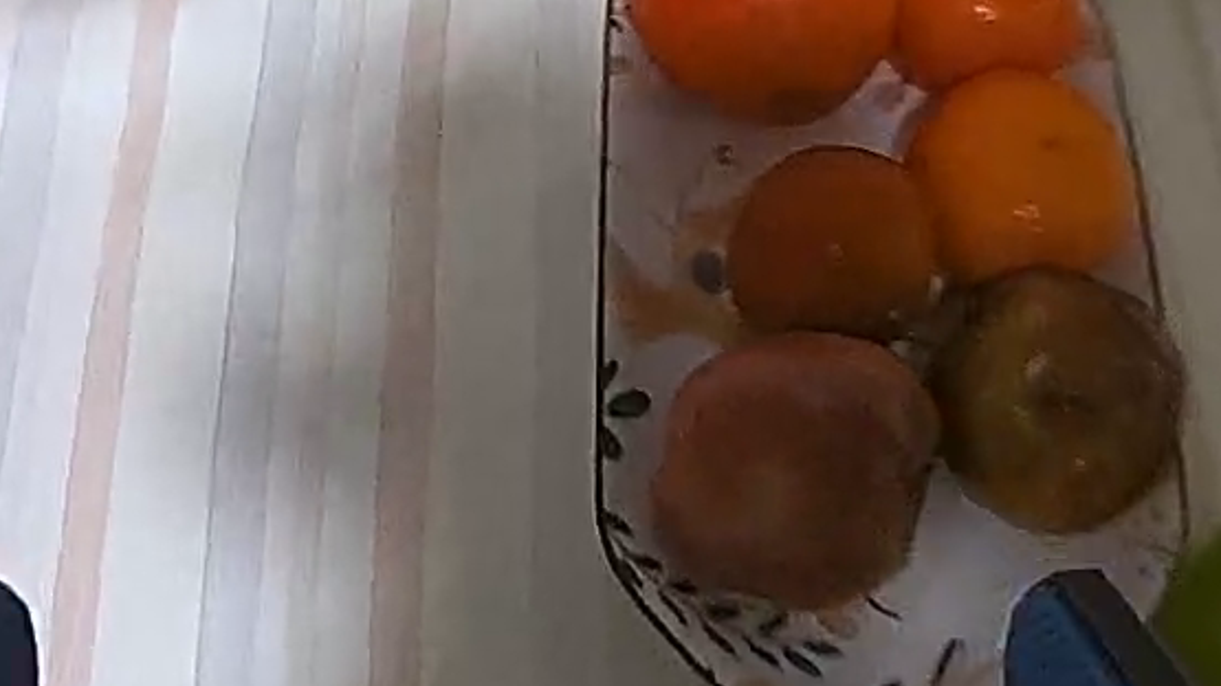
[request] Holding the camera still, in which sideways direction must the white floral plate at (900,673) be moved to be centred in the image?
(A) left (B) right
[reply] (A)
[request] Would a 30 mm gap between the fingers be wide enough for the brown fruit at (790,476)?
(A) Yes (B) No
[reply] (B)
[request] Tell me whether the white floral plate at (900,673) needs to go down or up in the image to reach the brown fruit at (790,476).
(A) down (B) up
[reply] (B)
